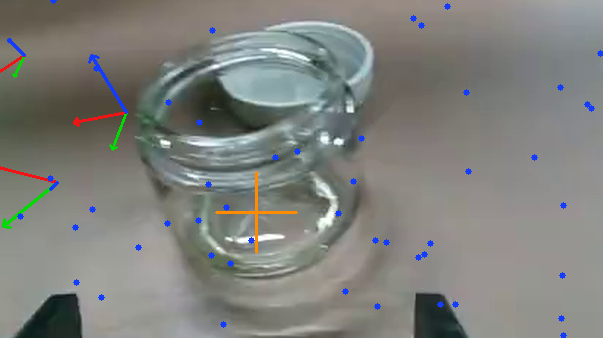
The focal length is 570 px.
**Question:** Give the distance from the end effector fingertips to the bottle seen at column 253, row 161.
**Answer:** 6.2 centimetres.

